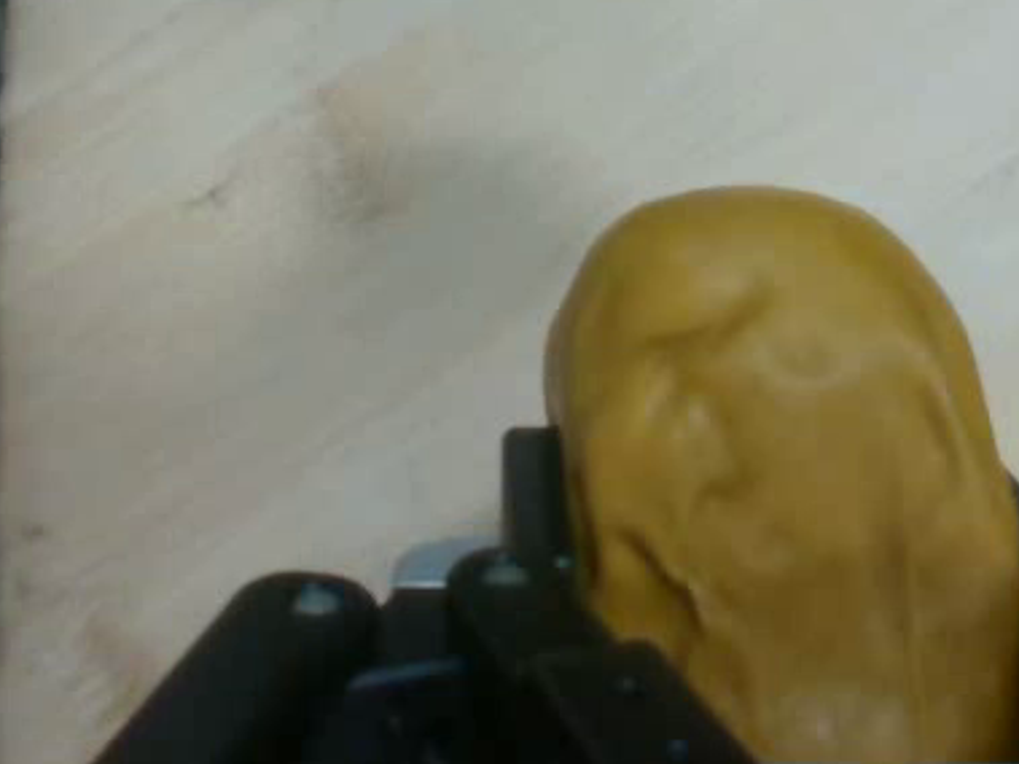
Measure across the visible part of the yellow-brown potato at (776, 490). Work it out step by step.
Actual span ~ 4.0 cm
Opposite edges: (573, 529), (996, 450)
Apparent span = sqrt((996 - 573)**2 + (529 - 450)**2) = 430 px
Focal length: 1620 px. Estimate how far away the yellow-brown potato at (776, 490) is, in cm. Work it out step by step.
Depth = focal length * actual span / apparent span = 1620 * 4.0 / 430 = 15.1 cm
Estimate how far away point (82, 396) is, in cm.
25.0
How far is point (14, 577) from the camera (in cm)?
24.3
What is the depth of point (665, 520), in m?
0.146
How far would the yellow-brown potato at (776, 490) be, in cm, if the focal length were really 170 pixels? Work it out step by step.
Depth = focal length * actual span / apparent span = 170 * 4.0 / 430 = 1.6 cm
